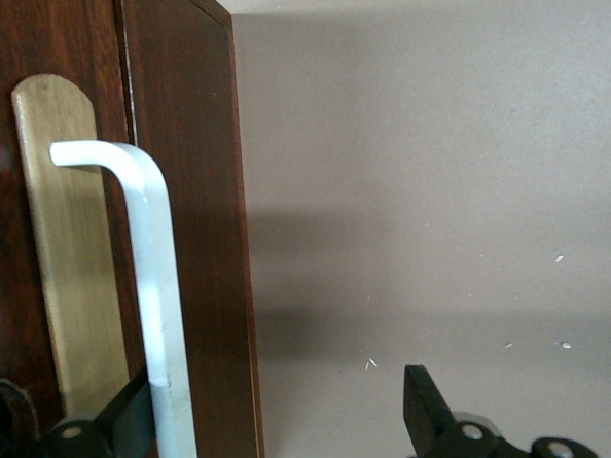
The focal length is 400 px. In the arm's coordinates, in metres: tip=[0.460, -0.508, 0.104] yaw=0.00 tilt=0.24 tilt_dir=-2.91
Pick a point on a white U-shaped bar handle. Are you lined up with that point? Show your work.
White U-shaped bar handle: pixel (138, 174)
Where the gripper would land: (335, 302)
Gap right in the picture ≈ -0.030 m
Gap up in the picture ≈ 0.087 m
Picture right, in the arm's axes = (cos(yaw), sin(yaw)) = (cos(0.00), sin(0.00)) = (1.000, 0.000)
Picture up, in the arm's axes = (-sin(yaw), cos(yaw)) = (0.000, 1.000)
Move = gap right · picture right + gap up · picture up = -0.030 · (1.000, 0.000) + 0.087 · (0.000, 1.000) = (-0.030, 0.087) m
New position = tip + move = (0.460, -0.508) + (-0.030, 0.087) = (0.430, -0.421) m
Length of the move = √((-0.030)² + 0.087²) = 0.092 m
Lined up (within 0.02 m)? 0.092 ≥ 0.02, so no
